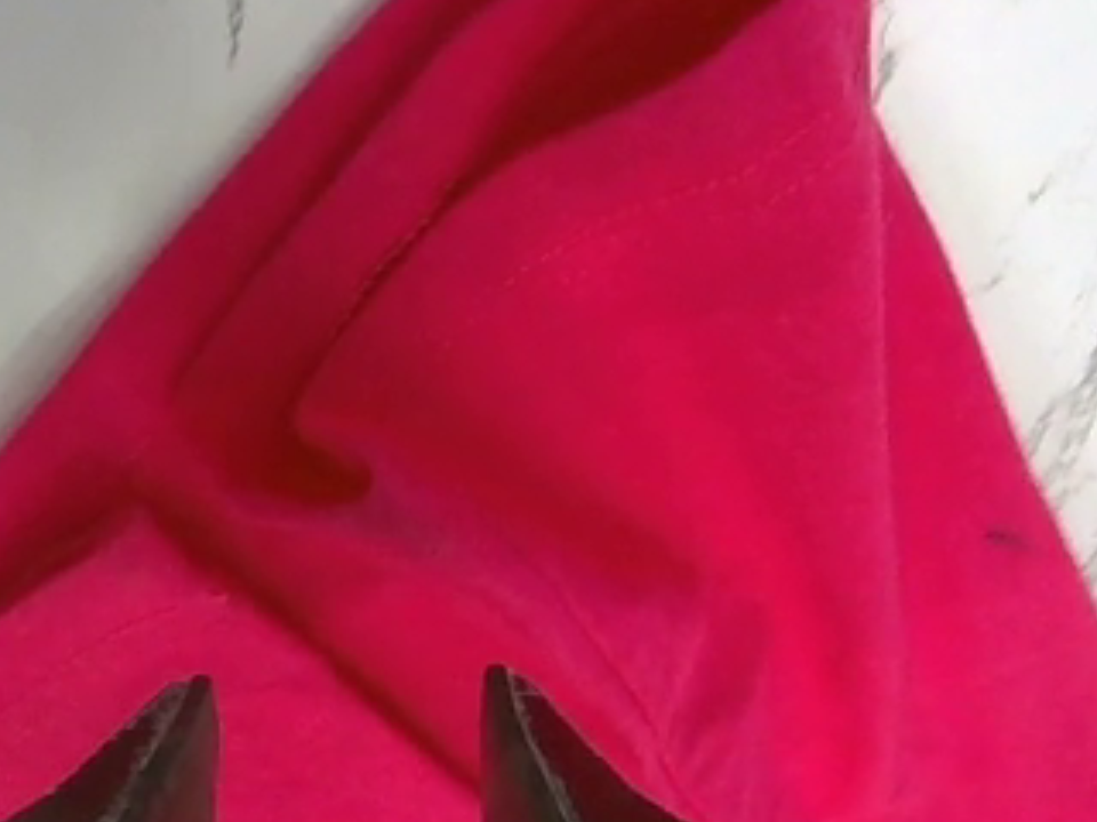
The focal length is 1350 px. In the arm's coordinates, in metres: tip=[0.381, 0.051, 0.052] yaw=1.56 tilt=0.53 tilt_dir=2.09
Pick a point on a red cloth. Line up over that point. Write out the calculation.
Red cloth: at (560, 364)
Where the gripper would land: (230, 562)
Offset right in the image ≈ 0.048 m
Offset up in the image ≈ 0.019 m
Image right, in the arm's axes = (cos(yaw), sin(yaw)) = (cos(1.56), sin(1.56)) = (0.011, 1.000)
Image up, in the arm's axes = (-sin(yaw), cos(yaw)) = (-1.000, 0.011)
Move = offset right × image right + offset up × image up = 0.048 × (0.011, 1.000) + 0.019 × (-1.000, 0.011) = (-0.018, 0.048) m
Goal = tip + move = (0.381, 0.051) + (-0.018, 0.048) = (0.363, 0.099) m
Distance to move = √((-0.018)² + 0.048²) = 0.051 m
Lined up before the move (within 0.02 m)? 0.051 ≥ 0.02, so no
